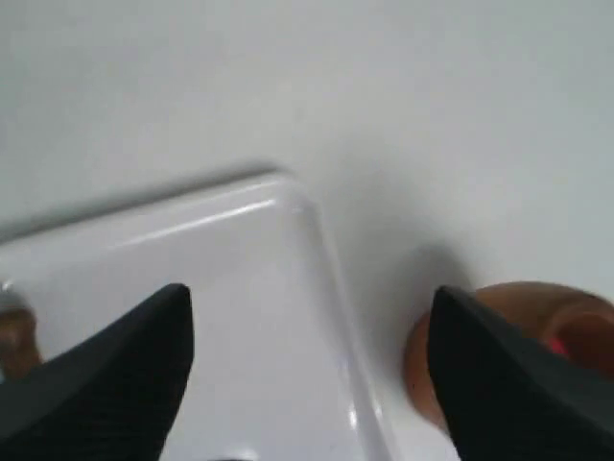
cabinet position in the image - Can't see any cabinet
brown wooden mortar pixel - (537, 305)
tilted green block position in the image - Not in the image
